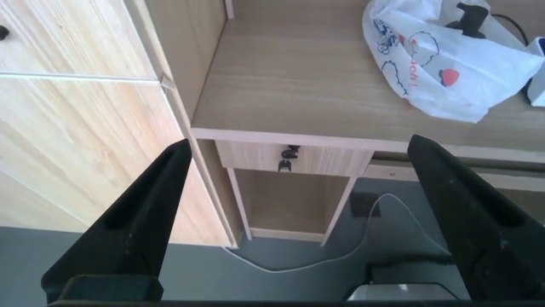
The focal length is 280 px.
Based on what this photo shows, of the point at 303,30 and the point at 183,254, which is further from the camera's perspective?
the point at 183,254

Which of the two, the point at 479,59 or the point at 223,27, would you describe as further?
the point at 223,27

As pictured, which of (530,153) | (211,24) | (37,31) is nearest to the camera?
(37,31)

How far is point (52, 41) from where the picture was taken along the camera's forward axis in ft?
1.051

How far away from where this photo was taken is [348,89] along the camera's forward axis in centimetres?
50.0

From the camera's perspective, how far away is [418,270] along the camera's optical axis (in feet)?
3.186

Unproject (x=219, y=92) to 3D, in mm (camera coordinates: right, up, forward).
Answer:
(-89, 119, 497)

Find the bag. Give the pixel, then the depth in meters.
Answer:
(443, 72), 0.410 meters

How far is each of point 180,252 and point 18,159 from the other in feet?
1.962

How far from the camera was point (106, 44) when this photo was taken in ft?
1.046

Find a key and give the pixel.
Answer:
[289,155]

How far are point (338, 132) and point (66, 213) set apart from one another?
80.6cm

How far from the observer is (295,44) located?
0.573 meters

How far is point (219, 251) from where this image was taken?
1.023 metres

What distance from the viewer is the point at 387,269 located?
3.203 ft

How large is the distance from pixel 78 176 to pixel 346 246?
2.769 feet

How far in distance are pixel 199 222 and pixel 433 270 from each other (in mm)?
804

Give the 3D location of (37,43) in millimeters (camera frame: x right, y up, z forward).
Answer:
(-266, 134, 325)

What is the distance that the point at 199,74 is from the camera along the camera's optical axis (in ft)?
1.578
